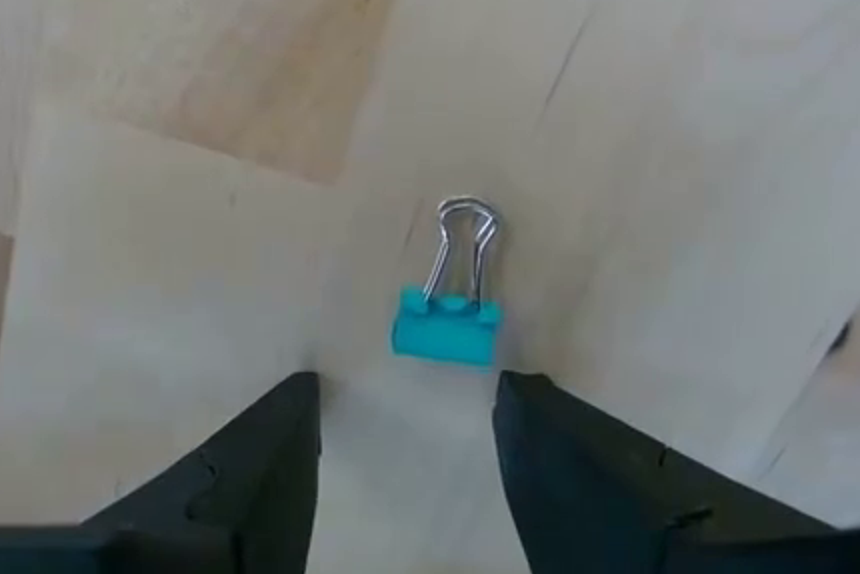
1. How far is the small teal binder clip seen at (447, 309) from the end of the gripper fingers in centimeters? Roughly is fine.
Around 2 cm
